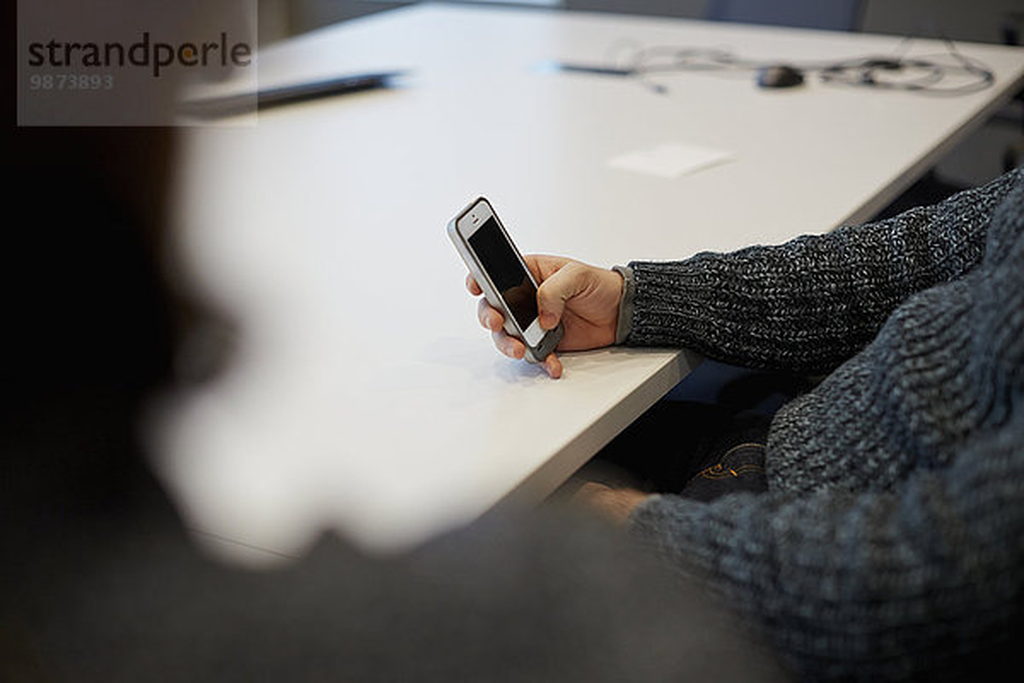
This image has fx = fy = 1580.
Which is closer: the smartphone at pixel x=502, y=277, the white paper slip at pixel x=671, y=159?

the smartphone

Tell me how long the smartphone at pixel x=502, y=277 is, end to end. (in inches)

about 4.8 in

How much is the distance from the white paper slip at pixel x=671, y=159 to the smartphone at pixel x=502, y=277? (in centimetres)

about 45.6 cm

